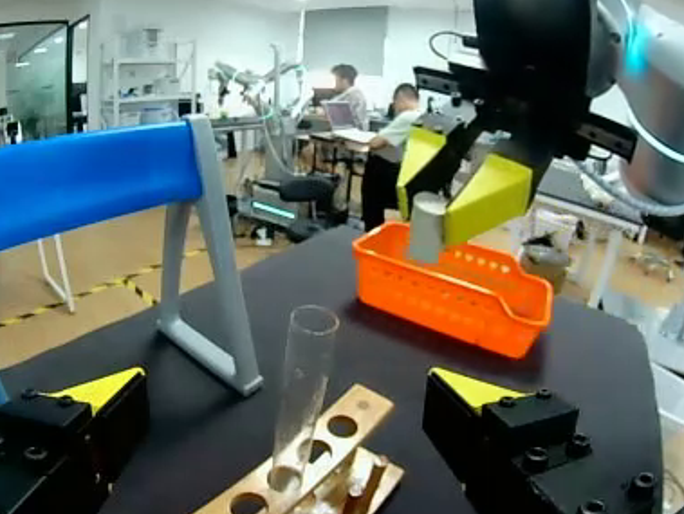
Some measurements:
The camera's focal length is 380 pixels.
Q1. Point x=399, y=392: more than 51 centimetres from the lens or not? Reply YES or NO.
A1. NO.

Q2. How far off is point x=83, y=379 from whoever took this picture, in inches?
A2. About 13.3 inches.

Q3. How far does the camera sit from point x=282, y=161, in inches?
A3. About 116.3 inches.

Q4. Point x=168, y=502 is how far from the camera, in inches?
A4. About 9.5 inches.

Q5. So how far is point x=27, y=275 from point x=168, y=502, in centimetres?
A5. About 238.6 centimetres.

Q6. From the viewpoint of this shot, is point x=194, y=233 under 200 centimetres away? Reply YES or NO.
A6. NO.

